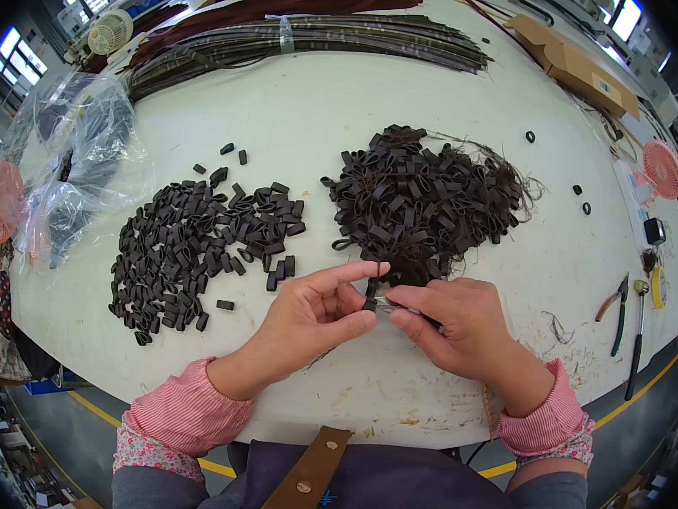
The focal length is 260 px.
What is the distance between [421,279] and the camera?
0.840ft

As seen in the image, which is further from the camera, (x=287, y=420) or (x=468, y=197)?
(x=468, y=197)

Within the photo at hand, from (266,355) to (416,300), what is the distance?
12.7 centimetres

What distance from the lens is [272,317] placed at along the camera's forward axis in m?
0.206

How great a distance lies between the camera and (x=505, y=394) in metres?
0.185

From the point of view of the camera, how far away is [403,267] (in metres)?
0.255

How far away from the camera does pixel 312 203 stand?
0.309 metres

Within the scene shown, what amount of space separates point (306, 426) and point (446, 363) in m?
0.165

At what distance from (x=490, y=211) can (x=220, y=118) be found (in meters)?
0.437

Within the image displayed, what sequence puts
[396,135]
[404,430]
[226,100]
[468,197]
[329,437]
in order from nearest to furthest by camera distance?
[329,437]
[404,430]
[468,197]
[396,135]
[226,100]

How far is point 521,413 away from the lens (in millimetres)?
176

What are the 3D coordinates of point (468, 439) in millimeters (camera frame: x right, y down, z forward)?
(158, 221, 224)

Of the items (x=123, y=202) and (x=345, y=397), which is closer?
(x=345, y=397)

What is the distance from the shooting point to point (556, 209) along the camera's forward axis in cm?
29.9

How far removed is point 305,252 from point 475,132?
0.318 m

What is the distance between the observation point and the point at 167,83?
0.407m

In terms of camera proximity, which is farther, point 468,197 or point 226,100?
point 226,100

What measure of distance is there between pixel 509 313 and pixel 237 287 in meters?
0.331

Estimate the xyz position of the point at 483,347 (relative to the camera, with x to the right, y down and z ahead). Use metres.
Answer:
(0.116, 0.073, 0.175)

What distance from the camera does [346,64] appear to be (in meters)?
0.390

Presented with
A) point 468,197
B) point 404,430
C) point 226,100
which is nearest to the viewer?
point 404,430

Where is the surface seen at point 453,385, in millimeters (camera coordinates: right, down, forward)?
(130, 146, 246)

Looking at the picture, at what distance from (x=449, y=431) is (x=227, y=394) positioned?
0.804 feet
